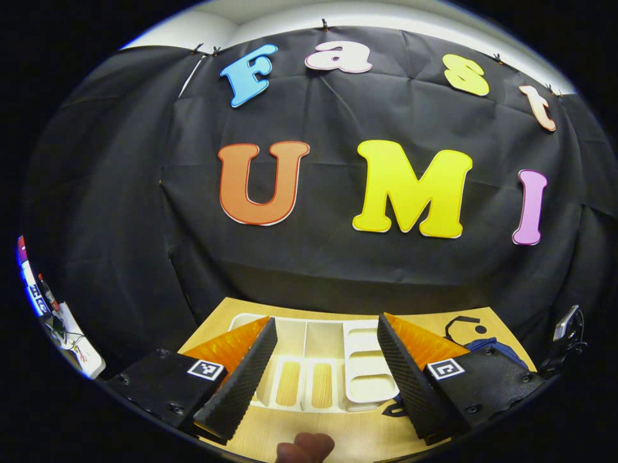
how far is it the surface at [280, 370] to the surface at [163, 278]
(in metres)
0.569 m or so.

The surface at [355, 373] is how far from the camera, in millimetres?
Somewhere near 269 mm.

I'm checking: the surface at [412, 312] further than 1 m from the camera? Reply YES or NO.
NO

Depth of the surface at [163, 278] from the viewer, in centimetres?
About 61.9 cm from the camera.

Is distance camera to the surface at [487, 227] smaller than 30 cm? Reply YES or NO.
NO

